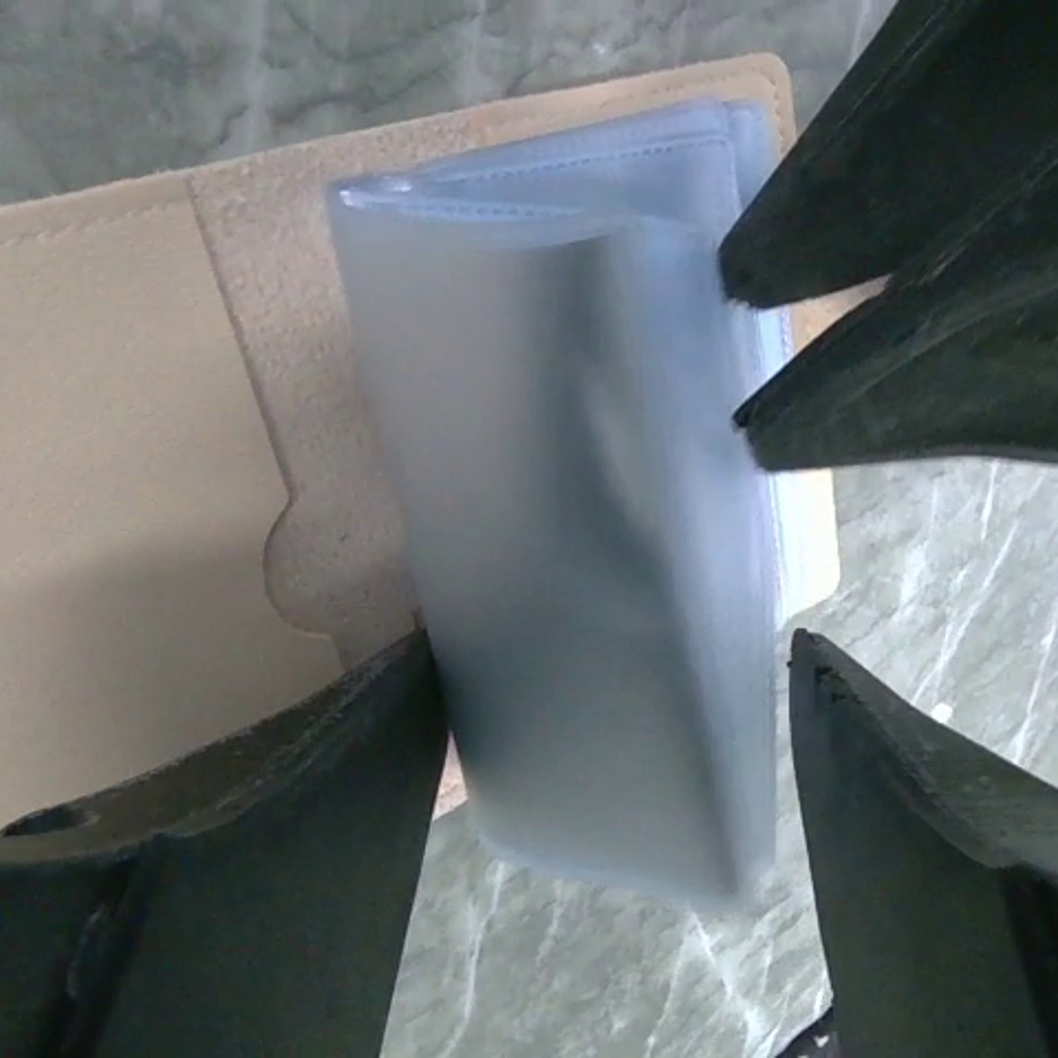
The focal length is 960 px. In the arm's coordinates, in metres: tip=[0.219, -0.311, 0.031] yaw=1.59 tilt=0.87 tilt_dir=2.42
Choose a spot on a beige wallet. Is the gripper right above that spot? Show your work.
Beige wallet: at (62, 534)
Going straight down, the gripper lands at: (615, 646)
Gap right in the image: about -0.069 m
Gap up in the image: about 0.025 m
Image right, in the arm's axes = (cos(yaw), sin(yaw)) = (cos(1.59), sin(1.59)) = (-0.019, 1.000)
Image up, in the arm's axes = (-sin(yaw), cos(yaw)) = (-1.000, -0.019)
Move = gap right * image right + gap up * image up = -0.069 * (-0.019, 1.000) + 0.025 * (-1.000, -0.019) = (-0.024, -0.069) m
Goal = tip + move = (0.219, -0.311) + (-0.024, -0.069) = (0.195, -0.380) m
Distance to move = sqrt((-0.024)^2 + (-0.069)^2) = 0.073 m
Lined up (within 0.02 m)? 0.073 >= 0.02, so no
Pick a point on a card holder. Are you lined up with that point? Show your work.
Card holder: at (563, 358)
Going straight down, the gripper lands at: (615, 646)
Gap right in the image: about -0.019 m
Gap up in the image: about 0.047 m
Image right, in the arm's axes = (cos(yaw), sin(yaw)) = (cos(1.59), sin(1.59)) = (-0.019, 1.000)
Image up, in the arm's axes = (-sin(yaw), cos(yaw)) = (-1.000, -0.019)
Move = gap right * image right + gap up * image up = -0.019 * (-0.019, 1.000) + 0.047 * (-1.000, -0.019) = (-0.047, -0.020) m
Goal = tip + move = (0.219, -0.311) + (-0.047, -0.020) = (0.172, -0.331) m
Distance to move = sqrt((-0.047)^2 + (-0.020)^2) = 0.051 m
Lined up (within 0.02 m)? 0.051 >= 0.02, so no
